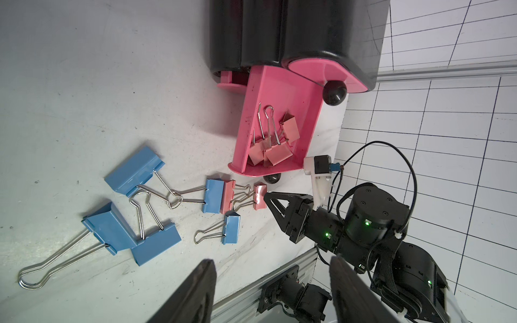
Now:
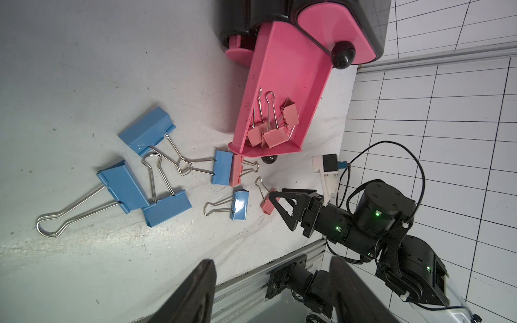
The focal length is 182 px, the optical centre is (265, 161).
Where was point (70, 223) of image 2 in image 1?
[54, 271]
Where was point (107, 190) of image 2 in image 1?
[92, 235]
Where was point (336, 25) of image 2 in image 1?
[327, 69]
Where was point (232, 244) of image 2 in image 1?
[223, 266]
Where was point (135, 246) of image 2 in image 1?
[123, 284]
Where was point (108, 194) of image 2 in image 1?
[94, 238]
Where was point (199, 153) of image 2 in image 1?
[190, 183]
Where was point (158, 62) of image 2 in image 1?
[147, 100]
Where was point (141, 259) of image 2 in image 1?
[129, 295]
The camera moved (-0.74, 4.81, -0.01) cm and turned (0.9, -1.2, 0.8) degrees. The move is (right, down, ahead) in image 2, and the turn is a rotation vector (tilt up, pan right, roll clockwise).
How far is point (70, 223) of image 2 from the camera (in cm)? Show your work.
Same point in image 1: (54, 271)
Lens distortion: small, but non-square pixels can throw off triangulation
Depth by eye ≈ 17.3 cm
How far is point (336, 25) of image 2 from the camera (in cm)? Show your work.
Same point in image 1: (327, 69)
Lens distortion: small, but non-square pixels can throw off triangulation
Depth by eye ≈ 19.4 cm
